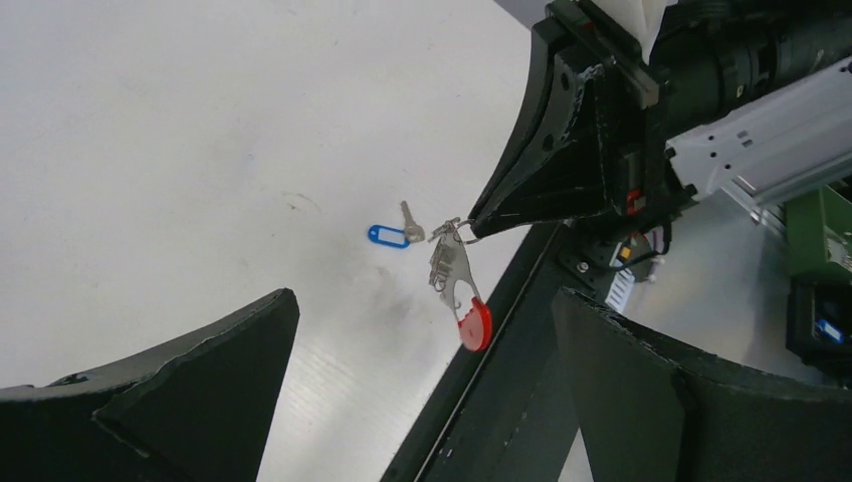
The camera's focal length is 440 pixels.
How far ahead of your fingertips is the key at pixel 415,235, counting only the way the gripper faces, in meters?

0.246 meters

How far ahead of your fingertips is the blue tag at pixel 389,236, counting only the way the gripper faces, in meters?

0.237 meters

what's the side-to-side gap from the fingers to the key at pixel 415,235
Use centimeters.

left: 1.8 centimeters

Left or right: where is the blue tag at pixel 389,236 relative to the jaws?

left

